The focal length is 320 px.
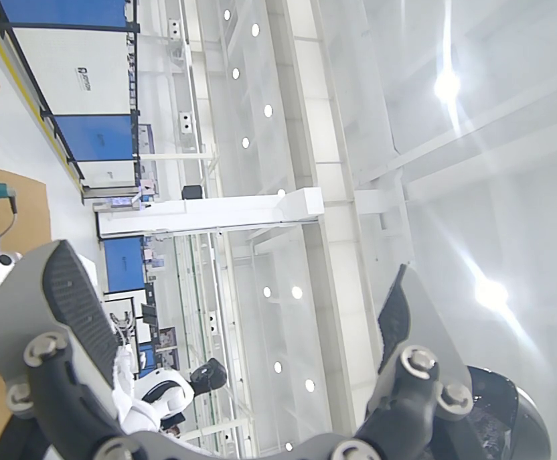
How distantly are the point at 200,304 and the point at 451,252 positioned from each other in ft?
16.715

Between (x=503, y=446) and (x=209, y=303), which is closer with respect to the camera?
(x=503, y=446)

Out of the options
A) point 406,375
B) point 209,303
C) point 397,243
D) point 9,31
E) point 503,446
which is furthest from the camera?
point 209,303

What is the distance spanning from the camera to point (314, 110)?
5.728 m

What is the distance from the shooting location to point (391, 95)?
16.514ft

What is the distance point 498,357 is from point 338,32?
17.923 ft

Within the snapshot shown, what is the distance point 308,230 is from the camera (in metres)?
6.128

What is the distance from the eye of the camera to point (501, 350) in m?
4.023

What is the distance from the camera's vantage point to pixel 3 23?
2163 mm

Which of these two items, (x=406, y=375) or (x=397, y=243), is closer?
(x=406, y=375)

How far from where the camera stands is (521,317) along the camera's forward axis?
3.827m

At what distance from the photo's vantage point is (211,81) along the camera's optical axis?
7802 mm

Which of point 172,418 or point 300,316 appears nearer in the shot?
point 172,418

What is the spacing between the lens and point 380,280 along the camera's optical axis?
5428 mm

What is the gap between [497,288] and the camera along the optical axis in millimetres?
4055

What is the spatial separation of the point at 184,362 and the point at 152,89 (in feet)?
19.655

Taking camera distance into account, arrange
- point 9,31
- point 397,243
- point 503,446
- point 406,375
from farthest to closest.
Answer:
1. point 397,243
2. point 9,31
3. point 503,446
4. point 406,375

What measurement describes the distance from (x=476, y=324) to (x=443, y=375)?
501.8 cm

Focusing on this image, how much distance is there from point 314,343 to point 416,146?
3737 mm

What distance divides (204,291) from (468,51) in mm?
6240

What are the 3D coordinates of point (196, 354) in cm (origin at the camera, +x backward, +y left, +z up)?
(-701.1, 185.3, -285.9)

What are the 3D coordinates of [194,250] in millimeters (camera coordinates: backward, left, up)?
(-7413, 1968, -486)

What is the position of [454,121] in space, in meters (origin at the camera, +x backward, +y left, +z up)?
(-4.340, -2.197, 1.362)
